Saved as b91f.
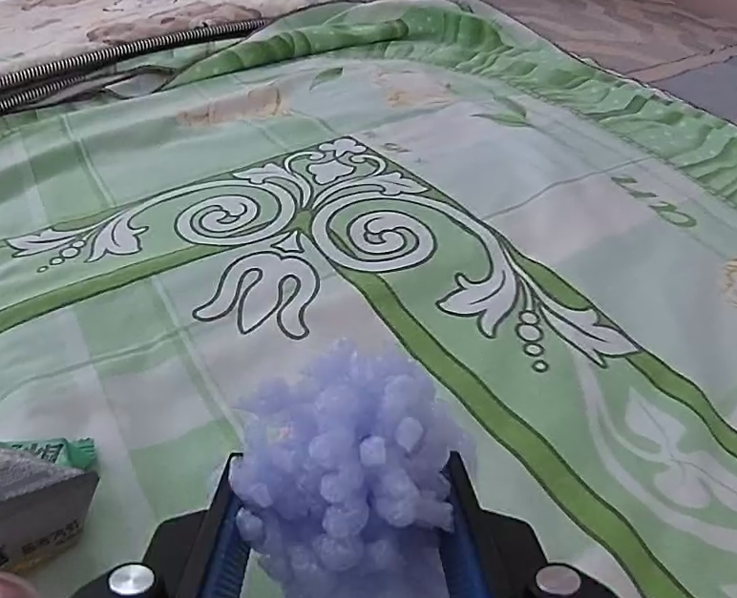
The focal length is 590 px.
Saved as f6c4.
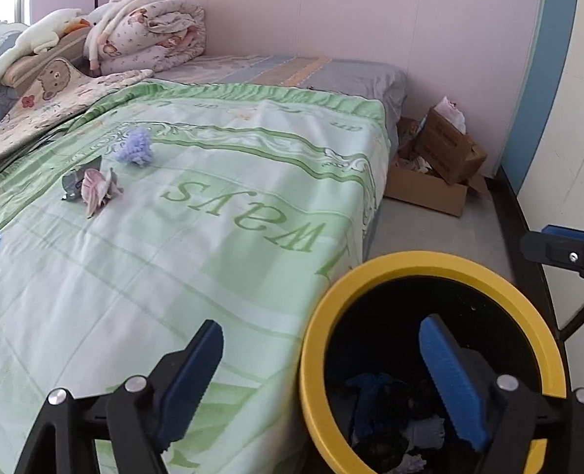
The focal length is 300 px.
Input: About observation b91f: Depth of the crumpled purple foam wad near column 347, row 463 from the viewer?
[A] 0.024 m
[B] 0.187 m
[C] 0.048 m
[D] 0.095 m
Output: D
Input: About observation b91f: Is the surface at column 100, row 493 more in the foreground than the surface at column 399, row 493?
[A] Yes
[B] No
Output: B
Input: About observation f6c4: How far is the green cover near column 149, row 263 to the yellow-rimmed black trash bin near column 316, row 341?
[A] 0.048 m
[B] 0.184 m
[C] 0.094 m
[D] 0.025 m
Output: B
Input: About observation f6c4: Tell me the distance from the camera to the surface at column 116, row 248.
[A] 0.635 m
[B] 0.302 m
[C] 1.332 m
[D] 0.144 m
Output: B
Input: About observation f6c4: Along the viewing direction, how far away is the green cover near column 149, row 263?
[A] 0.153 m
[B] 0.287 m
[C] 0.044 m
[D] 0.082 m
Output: B
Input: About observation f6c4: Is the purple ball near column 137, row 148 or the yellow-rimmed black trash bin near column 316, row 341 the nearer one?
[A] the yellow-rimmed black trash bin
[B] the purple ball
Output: A
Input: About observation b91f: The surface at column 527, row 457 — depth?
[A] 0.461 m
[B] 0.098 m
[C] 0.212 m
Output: C
